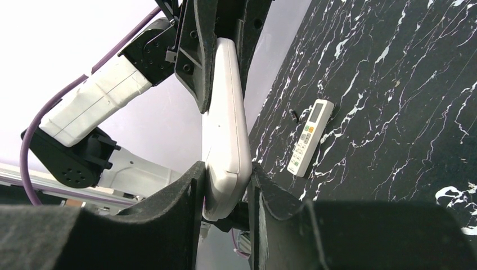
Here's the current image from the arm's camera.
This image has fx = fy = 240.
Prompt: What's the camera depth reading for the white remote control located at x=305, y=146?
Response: 45 cm

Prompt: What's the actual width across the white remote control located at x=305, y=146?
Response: 4 cm

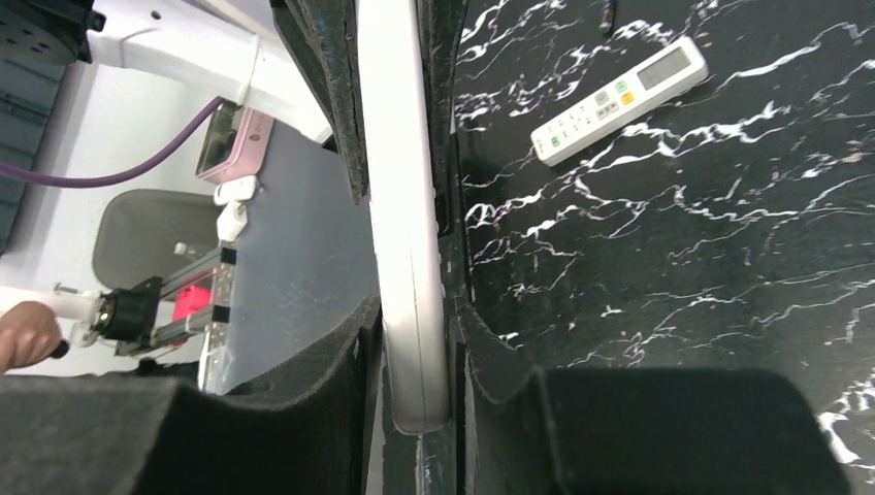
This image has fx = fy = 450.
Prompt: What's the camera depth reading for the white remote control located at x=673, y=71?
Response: 36 cm

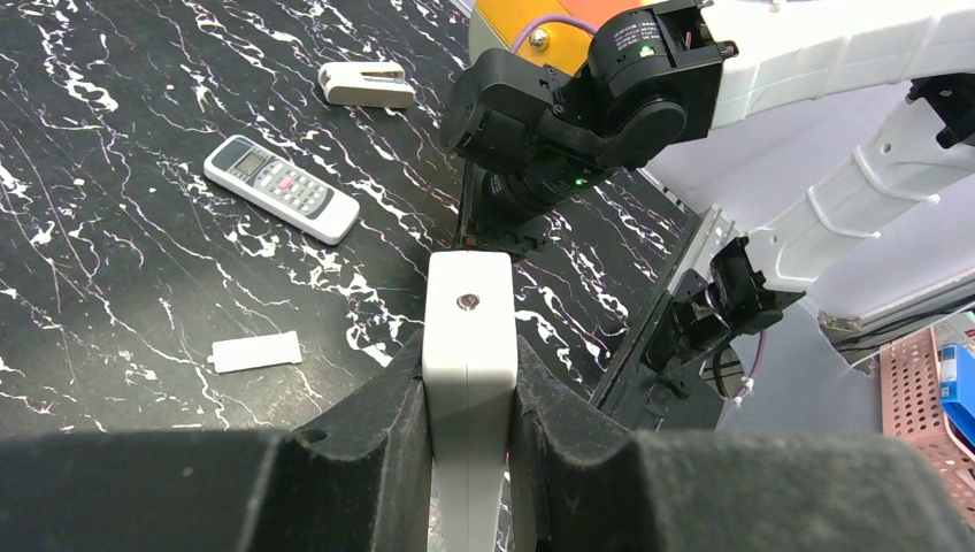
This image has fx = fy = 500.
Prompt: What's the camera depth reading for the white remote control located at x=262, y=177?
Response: 44 cm

